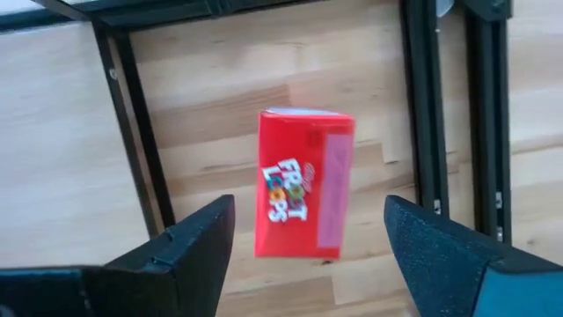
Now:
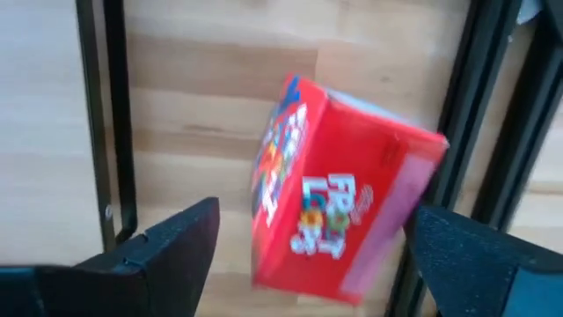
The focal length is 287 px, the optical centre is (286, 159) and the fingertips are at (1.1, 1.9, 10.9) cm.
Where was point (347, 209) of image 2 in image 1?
[299, 182]
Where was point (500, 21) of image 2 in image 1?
[425, 18]
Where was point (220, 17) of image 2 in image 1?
[210, 82]
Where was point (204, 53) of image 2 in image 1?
[205, 110]
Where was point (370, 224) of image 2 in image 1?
[320, 189]
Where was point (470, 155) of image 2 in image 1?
[443, 132]
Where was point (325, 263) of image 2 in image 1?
[297, 226]
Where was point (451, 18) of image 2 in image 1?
[387, 29]
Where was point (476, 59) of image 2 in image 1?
[416, 53]
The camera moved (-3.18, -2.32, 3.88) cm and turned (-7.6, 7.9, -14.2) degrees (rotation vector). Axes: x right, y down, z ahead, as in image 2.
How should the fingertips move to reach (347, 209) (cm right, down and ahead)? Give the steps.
Match in image 1: (299, 182)
Lens distortion: small
With the camera's turn undone = (299, 182) rotated by (7.6, -7.9, 14.2) degrees = (258, 142)
Disparity in x = 258 - 347 = -89 px
Pixels from centre = 258 - 286 = -28 px
Depth = (focal length * move right - pixels from centre * move ahead) / disparity = (287 * (-3.18) - (-28) * 3.88) / (-89) = (-912.66 - (-108.64)) / (-89) = -804.02 / (-89) = 9.0 cm
Right of the camera = (x - centre x) * depth / focal length = (347 - 286) * 9.0 / 287 = 1.9 cm
Down from the camera = (y - centre y) * depth / focal length = (209 - 159) * 9.0 / 287 = 1.6 cm
Offset = (right, down, depth) - fingertips = (1.9, 1.6, 9.0) - (1.1, 1.9, 10.9) = (0.8, -0.3, -1.9) cm
Between the fingers? yes
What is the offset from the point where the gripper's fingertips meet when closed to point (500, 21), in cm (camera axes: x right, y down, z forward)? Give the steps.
Match in image 1: (425, 18)
Lens distortion: small
With the camera's turn undone = (425, 18) rotated by (7.6, -7.9, 14.2) degrees = (421, 14)
Disparity in x = 421 - 500 = -79 px
Pixels from centre = 421 - 286 = 135 px
Depth = (focal length * move right - pixels from centre * move ahead) / disparity = (287 * (-3.18) - 135 * 3.88) / (-79) = (-912.66 - 523.8) / (-79) = -1436.46 / (-79) = 18.2 cm
Right of the camera ~ 13.8 cm
Down from the camera ~ -8.8 cm
Offset = (right, down, depth) - fingertips = (13.8, -8.8, 18.2) - (1.1, 1.9, 10.9) = (12.7, -10.7, 7.3) cm
Between the fingers? no
